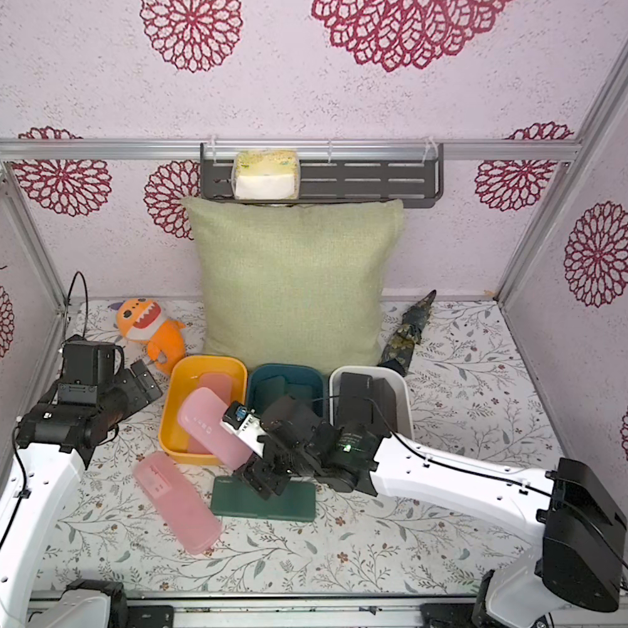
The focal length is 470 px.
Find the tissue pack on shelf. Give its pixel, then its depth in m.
(259, 174), 0.921 m
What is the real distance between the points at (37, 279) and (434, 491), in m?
1.062
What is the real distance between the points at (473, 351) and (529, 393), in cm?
15.3
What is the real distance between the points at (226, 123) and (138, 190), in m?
0.252
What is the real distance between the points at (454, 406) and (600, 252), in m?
0.420
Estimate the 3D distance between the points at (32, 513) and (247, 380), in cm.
58.8
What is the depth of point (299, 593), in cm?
80.0
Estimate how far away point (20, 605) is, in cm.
41.8
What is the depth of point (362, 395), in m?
1.002
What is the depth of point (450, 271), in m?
1.233
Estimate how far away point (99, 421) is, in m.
0.557
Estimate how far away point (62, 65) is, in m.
0.837
